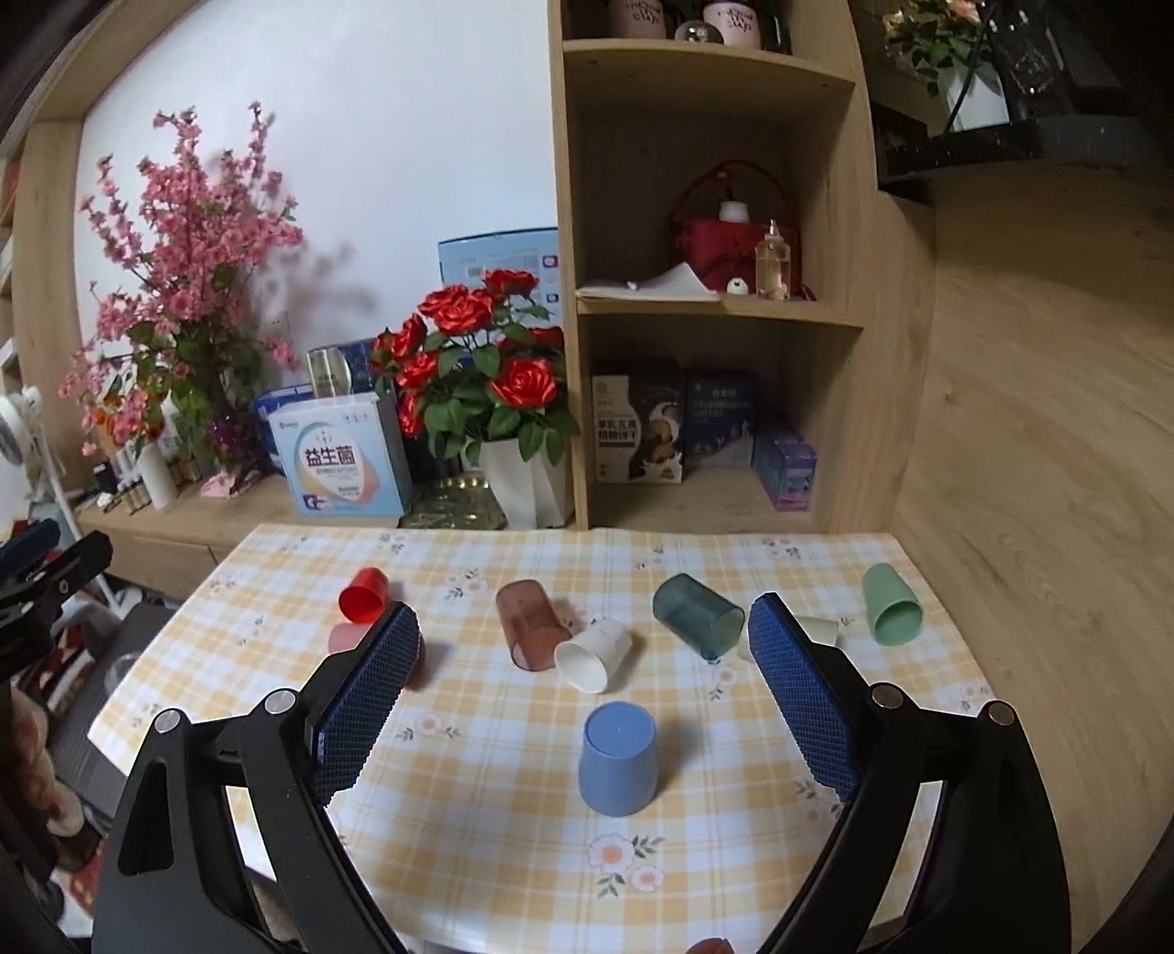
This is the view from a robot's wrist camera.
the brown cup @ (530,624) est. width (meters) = 0.07
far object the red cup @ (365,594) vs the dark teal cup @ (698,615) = red cup
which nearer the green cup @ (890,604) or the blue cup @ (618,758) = blue cup
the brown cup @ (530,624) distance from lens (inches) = 18
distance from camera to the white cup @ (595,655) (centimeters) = 42
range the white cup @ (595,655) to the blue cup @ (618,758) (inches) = 6
